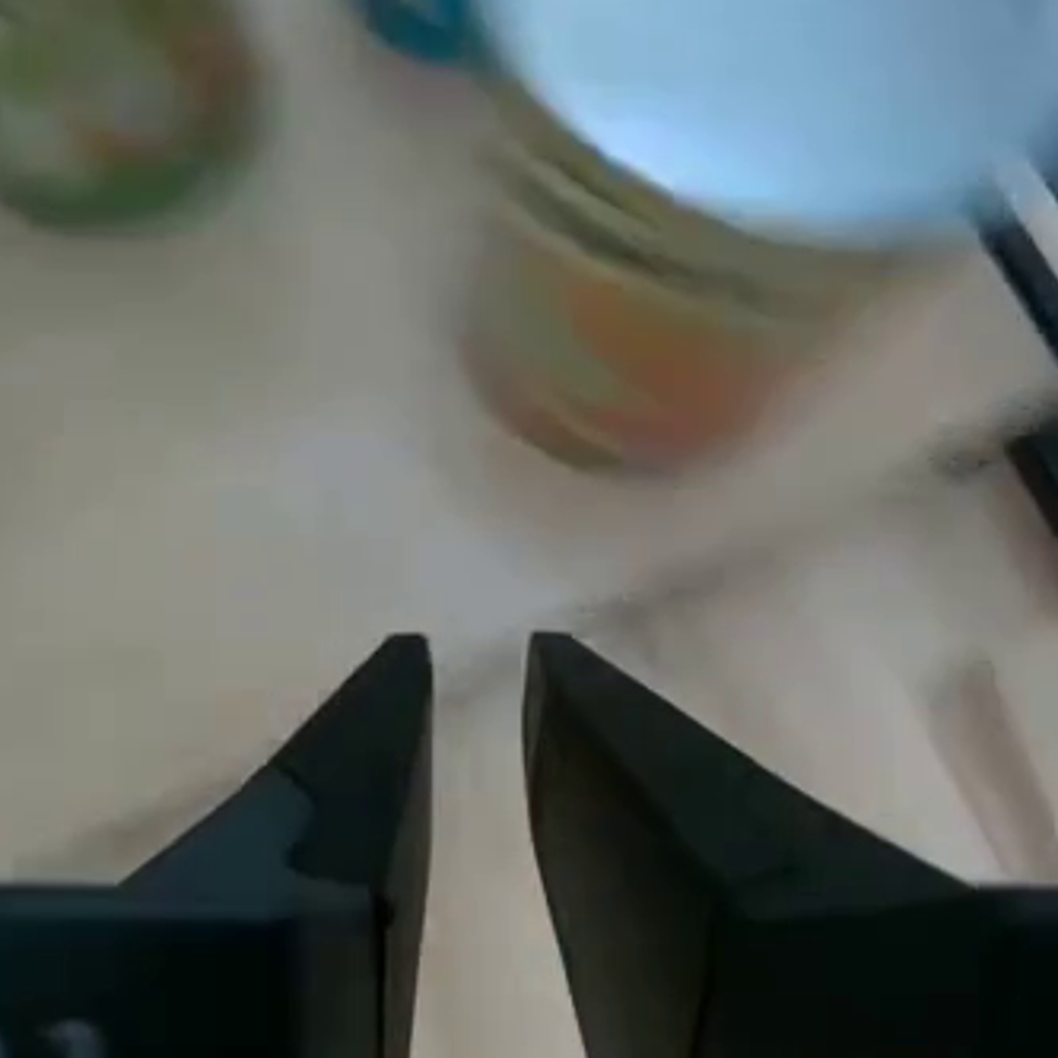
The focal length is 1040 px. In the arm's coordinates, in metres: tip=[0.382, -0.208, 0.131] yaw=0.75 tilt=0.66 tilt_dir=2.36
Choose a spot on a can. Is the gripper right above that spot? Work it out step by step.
Can: at (61, 27)
Going straight down, the gripper lands at: (454, 747)
Gap right in the picture ~ -0.059 m
Gap up in the picture ~ 0.100 m
Picture right, in the arm's axes = (cos(yaw), sin(yaw)) = (cos(0.75), sin(0.75)) = (0.732, 0.682)
Picture up, in the arm's axes = (-sin(yaw), cos(yaw)) = (-0.682, 0.732)
Move = gap right * picture right + gap up * picture up = -0.059 * (0.732, 0.682) + 0.100 * (-0.682, 0.732) = (-0.111, 0.033) m
Target = tip + move = (0.382, -0.208) + (-0.111, 0.033) = (0.271, -0.175) m
Length of the move = sqrt((-0.111)**2 + 0.033**2) = 0.116 m
Lined up (within 0.02 m)? 0.116 >= 0.02, so no
